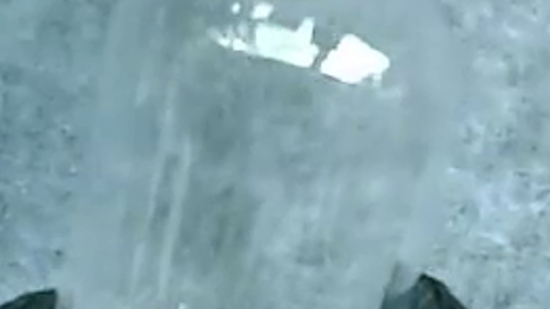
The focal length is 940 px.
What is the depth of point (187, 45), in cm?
12.6
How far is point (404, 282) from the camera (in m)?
0.140
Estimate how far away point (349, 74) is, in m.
0.128
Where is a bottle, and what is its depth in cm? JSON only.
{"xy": [278, 72], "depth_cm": 12.7}
